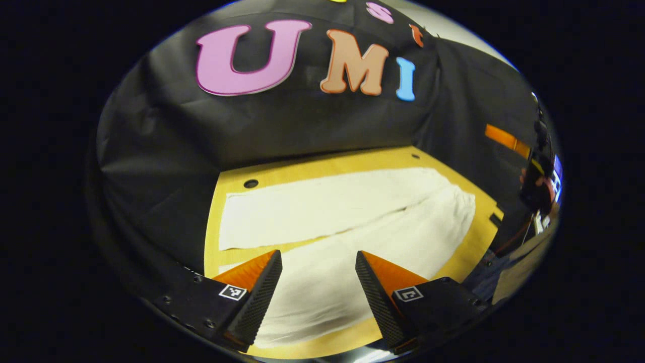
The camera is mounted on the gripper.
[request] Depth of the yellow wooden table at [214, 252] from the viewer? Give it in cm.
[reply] About 30 centimeters
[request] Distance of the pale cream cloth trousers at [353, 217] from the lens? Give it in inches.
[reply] About 17 inches
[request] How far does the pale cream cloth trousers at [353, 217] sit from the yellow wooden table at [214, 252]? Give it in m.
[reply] About 0.38 meters
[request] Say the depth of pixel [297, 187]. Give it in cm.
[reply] About 52 centimeters
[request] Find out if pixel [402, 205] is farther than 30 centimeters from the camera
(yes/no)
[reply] Yes
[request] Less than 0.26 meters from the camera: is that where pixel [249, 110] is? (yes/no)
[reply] No
